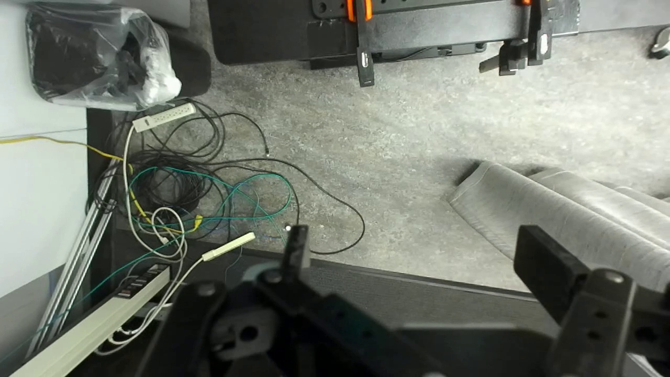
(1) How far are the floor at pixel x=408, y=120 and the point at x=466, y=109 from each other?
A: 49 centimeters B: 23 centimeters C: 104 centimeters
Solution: B
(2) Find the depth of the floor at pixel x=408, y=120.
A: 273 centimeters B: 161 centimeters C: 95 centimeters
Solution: B
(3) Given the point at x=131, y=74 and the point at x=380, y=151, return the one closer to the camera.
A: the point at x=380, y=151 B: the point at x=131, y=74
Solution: B
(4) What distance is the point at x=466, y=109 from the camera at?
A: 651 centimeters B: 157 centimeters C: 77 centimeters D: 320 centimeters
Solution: B
